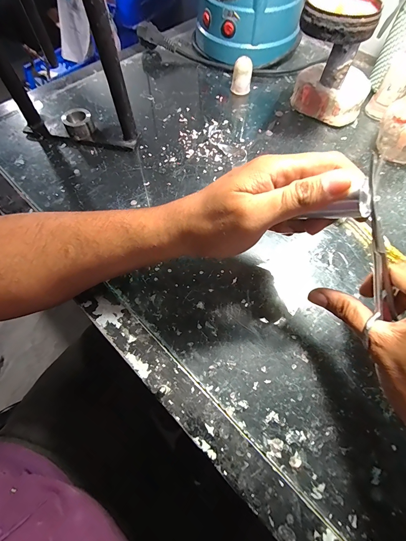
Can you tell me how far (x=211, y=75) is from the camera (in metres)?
0.448

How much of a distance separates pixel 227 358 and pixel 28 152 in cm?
36.4

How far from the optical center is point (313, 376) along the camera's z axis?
240mm

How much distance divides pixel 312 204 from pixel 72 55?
30.98 inches

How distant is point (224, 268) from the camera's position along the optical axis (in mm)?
285

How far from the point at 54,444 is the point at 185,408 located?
1.209 ft

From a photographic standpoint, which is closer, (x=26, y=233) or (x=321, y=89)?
(x=26, y=233)

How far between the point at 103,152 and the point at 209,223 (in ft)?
0.829

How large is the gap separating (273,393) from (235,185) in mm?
173

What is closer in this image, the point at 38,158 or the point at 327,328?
the point at 327,328

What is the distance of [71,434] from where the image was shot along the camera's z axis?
47.2 centimetres

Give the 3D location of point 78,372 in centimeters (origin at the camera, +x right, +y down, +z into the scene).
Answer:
(-22.2, 18.1, 48.8)

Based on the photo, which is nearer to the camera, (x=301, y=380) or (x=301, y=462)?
(x=301, y=462)

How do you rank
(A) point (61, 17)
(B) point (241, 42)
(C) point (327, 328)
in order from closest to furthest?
1. (C) point (327, 328)
2. (B) point (241, 42)
3. (A) point (61, 17)

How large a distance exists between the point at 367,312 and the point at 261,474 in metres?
0.145

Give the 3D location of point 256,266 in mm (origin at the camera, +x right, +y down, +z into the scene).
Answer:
(56, -4, 288)

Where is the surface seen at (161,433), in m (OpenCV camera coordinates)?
(-0.080, 0.313, 0.528)

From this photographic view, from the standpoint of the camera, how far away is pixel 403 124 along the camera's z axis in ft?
1.039

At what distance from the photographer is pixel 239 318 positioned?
0.262 metres

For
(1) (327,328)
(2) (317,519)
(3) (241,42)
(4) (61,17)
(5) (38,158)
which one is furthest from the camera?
(4) (61,17)

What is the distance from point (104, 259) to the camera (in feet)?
0.729

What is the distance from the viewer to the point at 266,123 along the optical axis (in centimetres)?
39.7

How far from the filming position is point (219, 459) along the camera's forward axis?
8.37 inches
